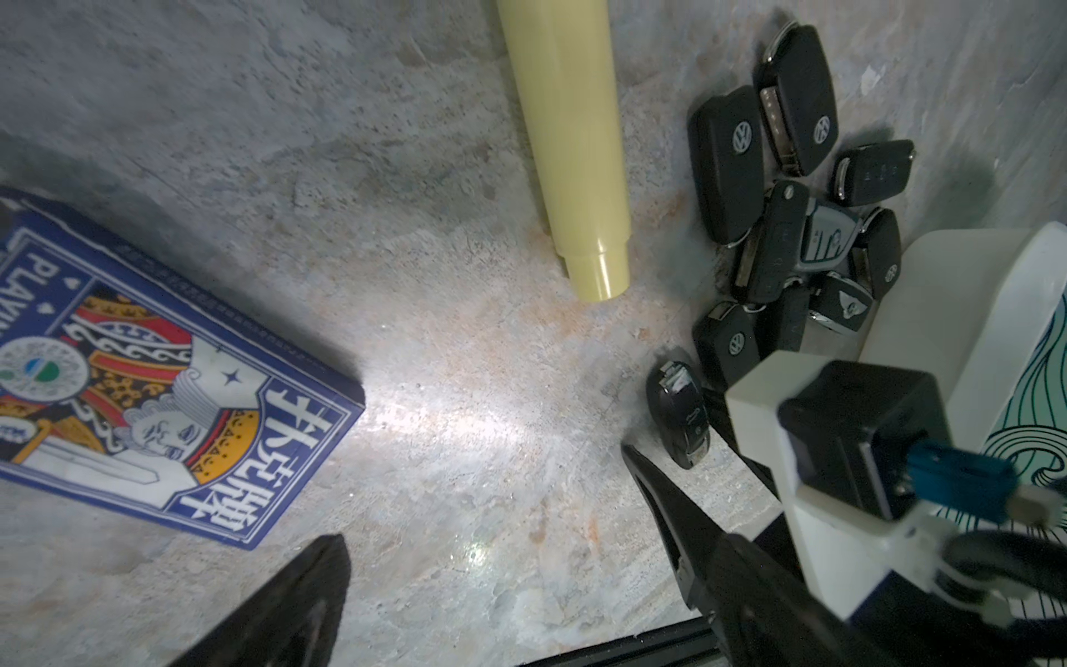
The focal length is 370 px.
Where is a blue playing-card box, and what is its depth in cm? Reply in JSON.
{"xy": [144, 393], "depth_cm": 9.8}
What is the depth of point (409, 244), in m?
0.135
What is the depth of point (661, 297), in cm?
19.9
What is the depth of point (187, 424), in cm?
10.4
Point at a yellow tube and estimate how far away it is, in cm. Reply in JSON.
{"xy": [572, 144], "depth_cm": 12.2}
